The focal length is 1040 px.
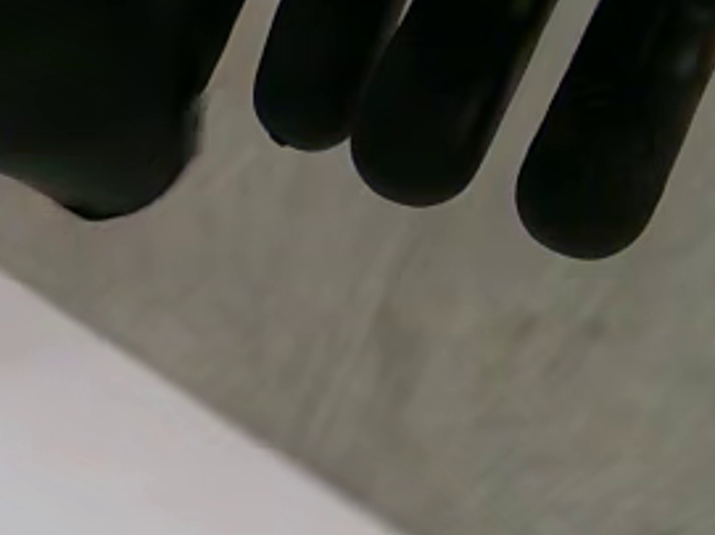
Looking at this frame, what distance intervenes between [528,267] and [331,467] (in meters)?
0.18

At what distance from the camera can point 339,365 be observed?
26.40 inches

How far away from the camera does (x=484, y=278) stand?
622 mm

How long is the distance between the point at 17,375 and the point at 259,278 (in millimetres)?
170

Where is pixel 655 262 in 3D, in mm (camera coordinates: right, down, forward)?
(158, -3, 573)

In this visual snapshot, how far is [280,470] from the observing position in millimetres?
670

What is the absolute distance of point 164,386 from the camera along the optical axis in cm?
72.5

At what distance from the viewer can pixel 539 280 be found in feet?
1.98

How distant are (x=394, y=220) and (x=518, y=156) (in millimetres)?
88

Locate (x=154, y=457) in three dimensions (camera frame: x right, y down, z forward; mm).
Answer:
(-120, 112, 610)

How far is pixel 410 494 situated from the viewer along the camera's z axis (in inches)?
25.46

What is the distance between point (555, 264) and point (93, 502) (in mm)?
284

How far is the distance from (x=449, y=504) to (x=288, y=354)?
0.14m

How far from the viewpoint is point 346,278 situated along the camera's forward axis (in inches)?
26.22

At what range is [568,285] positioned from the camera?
0.60 m

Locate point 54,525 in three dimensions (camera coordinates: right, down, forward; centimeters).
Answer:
(-14.7, 12.5, 49.7)

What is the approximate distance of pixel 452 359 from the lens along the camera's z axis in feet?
2.08

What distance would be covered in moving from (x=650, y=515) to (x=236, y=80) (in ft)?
1.23
